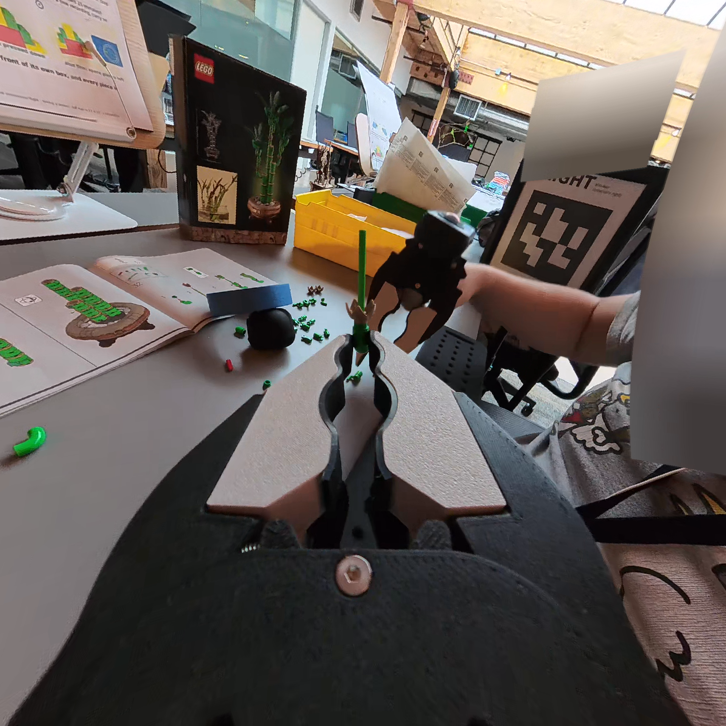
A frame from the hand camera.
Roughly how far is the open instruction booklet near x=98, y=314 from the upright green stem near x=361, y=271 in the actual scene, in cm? 32.9
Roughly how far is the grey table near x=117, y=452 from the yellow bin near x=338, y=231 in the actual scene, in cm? 53.7
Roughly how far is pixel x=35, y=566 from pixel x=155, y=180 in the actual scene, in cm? 355.9
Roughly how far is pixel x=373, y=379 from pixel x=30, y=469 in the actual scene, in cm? 29.7
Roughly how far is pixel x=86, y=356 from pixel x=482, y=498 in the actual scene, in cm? 35.1
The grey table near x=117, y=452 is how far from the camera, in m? 0.222
